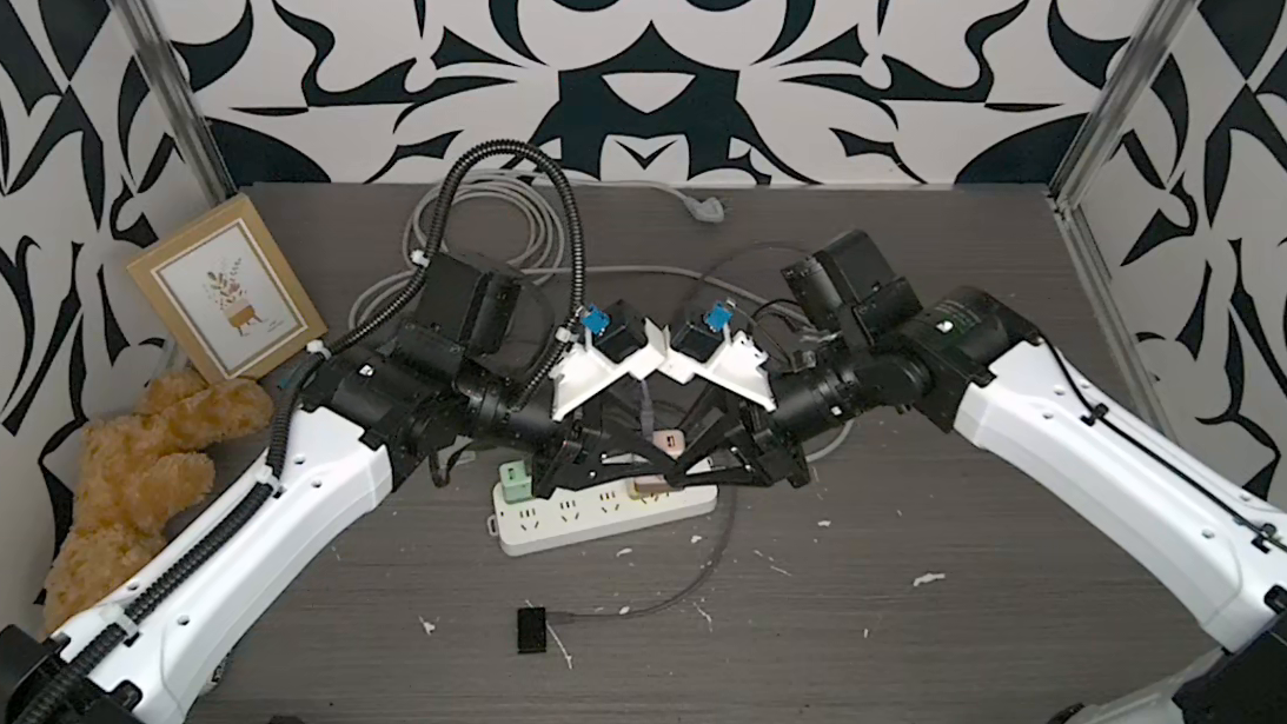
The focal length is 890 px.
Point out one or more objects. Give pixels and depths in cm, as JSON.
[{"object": "wooden picture frame", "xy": [221, 286], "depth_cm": 98.6}]
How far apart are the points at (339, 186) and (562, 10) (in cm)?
41.2
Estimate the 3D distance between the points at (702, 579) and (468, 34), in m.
0.683
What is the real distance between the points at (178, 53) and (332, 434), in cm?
77.8
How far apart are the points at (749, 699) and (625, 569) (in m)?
0.167
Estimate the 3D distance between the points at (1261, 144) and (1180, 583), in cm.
65.5
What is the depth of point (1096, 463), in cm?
48.3
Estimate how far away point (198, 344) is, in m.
0.975
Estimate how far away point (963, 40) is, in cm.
109.5
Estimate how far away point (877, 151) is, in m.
1.224
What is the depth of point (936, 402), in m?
0.544
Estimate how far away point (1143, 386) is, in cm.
109.2
